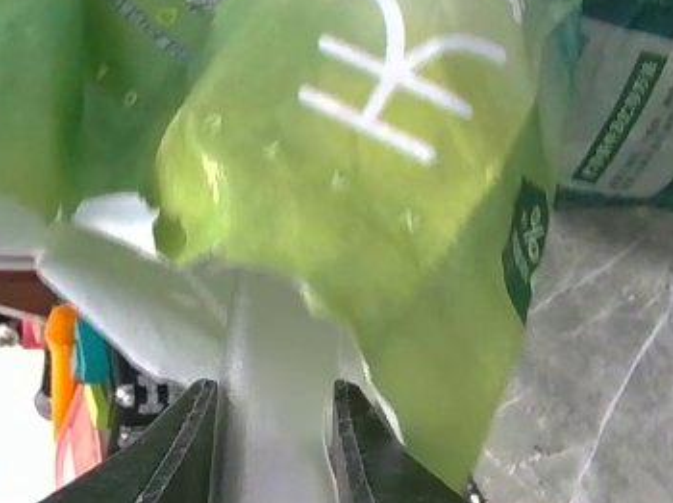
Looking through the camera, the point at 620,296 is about 25.9 cm away.
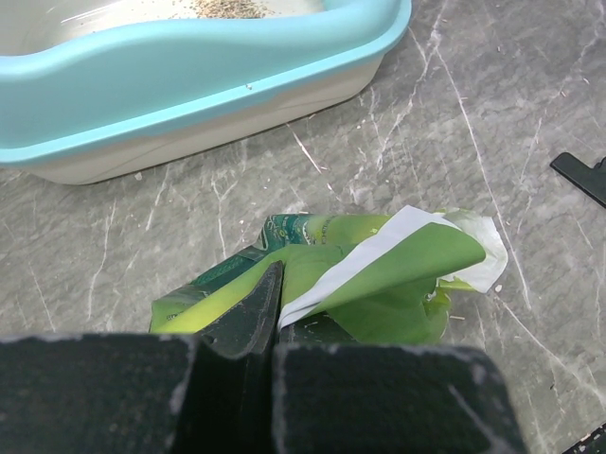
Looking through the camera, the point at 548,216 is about 37.9 cm away.
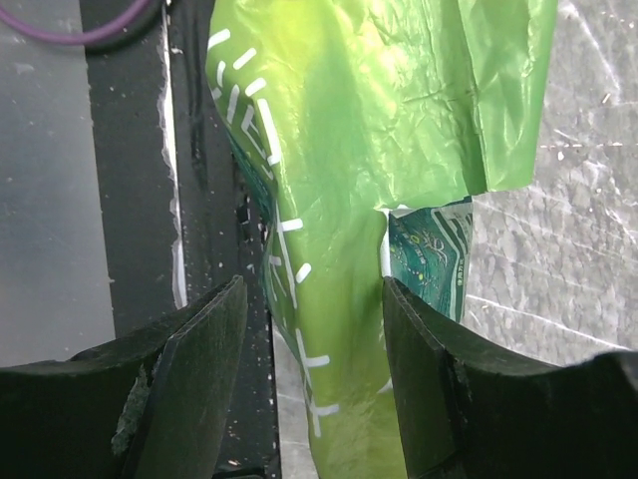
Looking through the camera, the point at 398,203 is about 15.1 cm away.
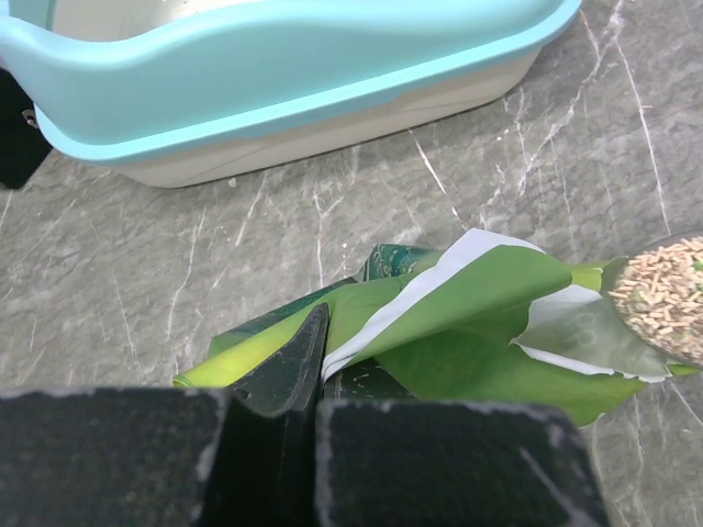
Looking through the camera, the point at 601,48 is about 41.1 cm away.
